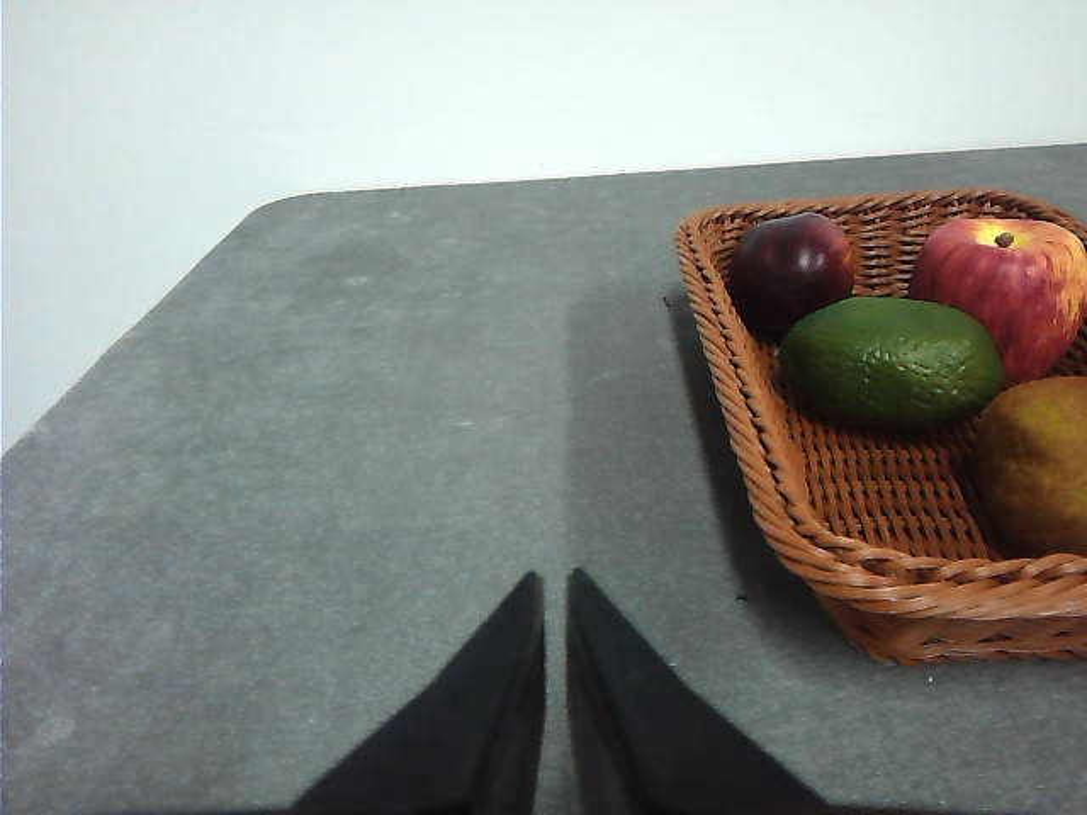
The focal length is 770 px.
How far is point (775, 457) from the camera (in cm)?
24.1
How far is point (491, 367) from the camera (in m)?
0.42
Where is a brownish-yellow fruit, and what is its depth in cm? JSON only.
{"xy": [1031, 433], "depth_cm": 24.8}
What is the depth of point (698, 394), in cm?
38.4
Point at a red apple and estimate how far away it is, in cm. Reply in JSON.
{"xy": [1013, 272], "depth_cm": 31.4}
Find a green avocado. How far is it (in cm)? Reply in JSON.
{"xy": [877, 364], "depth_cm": 29.5}
